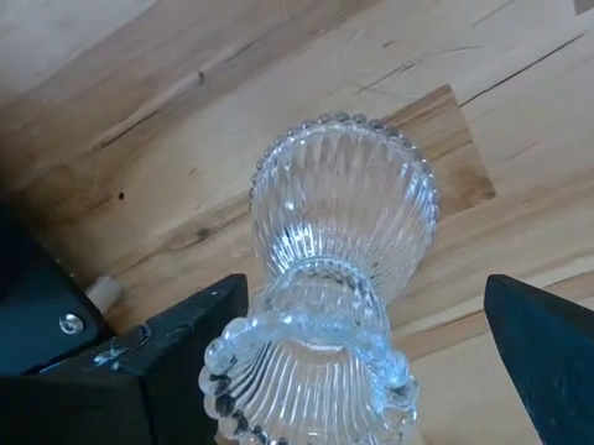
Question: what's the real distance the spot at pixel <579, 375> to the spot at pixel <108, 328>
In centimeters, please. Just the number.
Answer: 18

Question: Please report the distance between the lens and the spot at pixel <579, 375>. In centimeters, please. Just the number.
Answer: 7

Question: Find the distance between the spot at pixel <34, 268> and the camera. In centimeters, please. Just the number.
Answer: 16

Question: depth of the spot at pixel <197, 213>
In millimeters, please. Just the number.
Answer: 165

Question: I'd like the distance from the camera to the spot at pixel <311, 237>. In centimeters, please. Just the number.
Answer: 11

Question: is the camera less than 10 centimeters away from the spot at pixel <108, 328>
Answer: no

